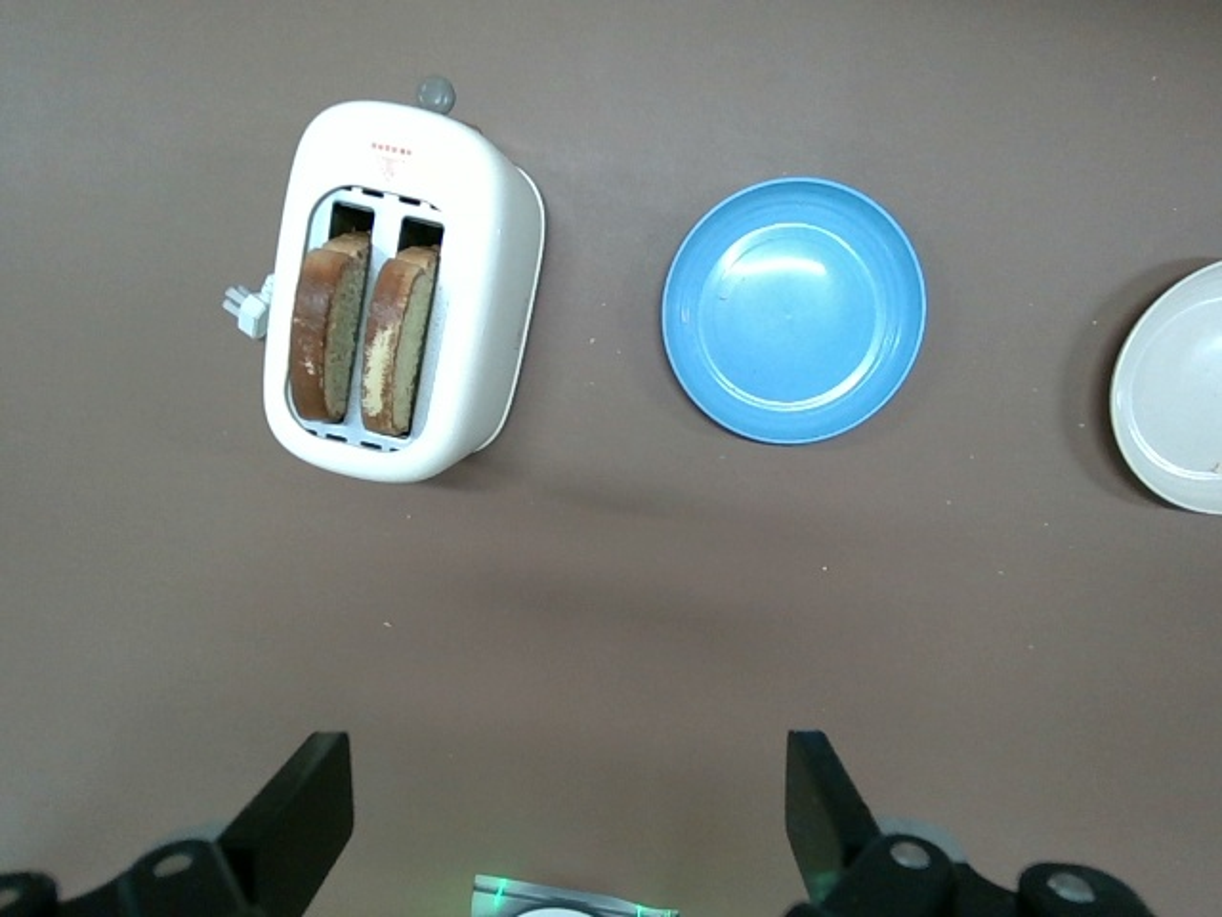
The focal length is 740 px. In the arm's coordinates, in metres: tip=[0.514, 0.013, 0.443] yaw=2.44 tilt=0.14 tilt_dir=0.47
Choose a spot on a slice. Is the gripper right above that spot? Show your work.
Slice: pixel (329, 287)
Spot straight below the gripper: (634, 421)
Gap right in the picture ≈ -0.153 m
Gap up in the picture ≈ 0.107 m
Picture right, in the arm's axes = (cos(yaw), sin(yaw)) = (cos(2.44), sin(2.44)) = (-0.764, 0.645)
Picture up, in the arm's axes = (-sin(yaw), cos(yaw)) = (-0.645, -0.764)
Move = gap right × picture right + gap up × picture up = -0.153 × (-0.764, 0.645) + 0.107 × (-0.645, -0.764) = (0.048, -0.180) m
Goal = tip + move = (0.514, 0.013) + (0.048, -0.180) = (0.562, -0.167) m
Distance to move = √(0.048² + (-0.180)²) = 0.186 m
Lined up (within 0.02 m)? 0.186 ≥ 0.02, so no
